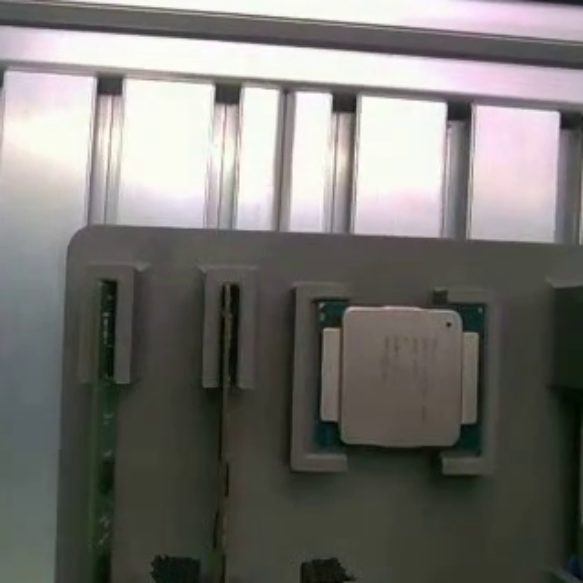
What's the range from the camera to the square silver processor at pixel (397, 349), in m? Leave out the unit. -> 0.221
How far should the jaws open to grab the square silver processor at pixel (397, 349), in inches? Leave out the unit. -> 1.5
